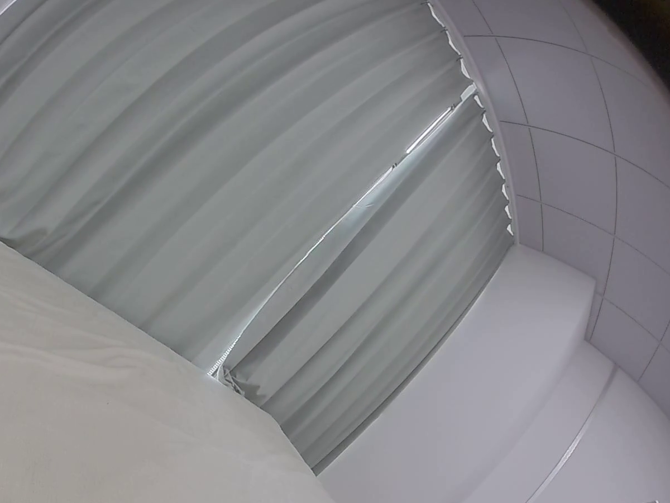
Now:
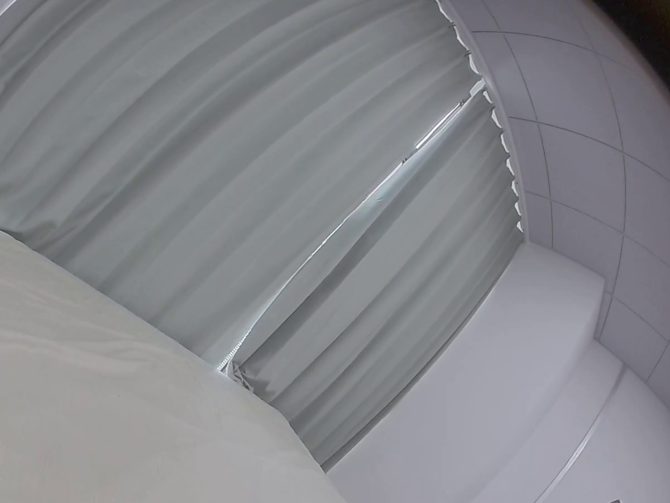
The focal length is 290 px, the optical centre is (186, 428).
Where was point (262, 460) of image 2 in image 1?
[251, 465]
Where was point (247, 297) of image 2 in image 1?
[237, 302]
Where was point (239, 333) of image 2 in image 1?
[230, 338]
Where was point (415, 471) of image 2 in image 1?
[406, 473]
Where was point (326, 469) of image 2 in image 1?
[317, 472]
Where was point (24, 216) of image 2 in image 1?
[15, 223]
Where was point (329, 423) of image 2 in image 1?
[320, 426]
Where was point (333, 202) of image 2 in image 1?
[322, 208]
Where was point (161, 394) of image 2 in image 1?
[150, 400]
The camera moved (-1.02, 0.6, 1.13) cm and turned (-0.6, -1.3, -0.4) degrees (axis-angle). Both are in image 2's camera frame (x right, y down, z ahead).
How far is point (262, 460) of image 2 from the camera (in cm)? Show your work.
In image 1: (251, 465)
Lens distortion: small
Corrected for the turn = (251, 465) rotated by (0.6, 1.3, 0.4) degrees = (258, 463)
Shift in x = 258 - 262 = -4 px, too small to triangulate
Depth by eye: about 74.3 cm
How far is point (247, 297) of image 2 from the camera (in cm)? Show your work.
In image 1: (237, 302)
Lens distortion: too large to triangulate
Depth by eye: about 117.7 cm
